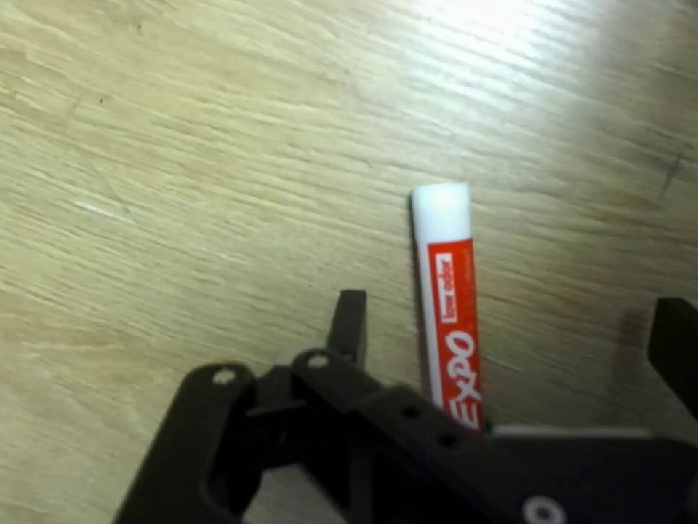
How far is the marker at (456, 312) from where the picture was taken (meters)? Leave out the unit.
0.171
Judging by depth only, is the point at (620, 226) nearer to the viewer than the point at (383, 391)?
no
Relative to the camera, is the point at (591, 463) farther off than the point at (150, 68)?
no
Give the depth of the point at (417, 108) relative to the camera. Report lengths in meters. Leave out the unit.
0.172
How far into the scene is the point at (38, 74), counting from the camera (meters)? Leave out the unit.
0.189
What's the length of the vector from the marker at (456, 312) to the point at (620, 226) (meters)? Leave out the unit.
0.060
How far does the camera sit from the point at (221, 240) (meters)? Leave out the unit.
0.188
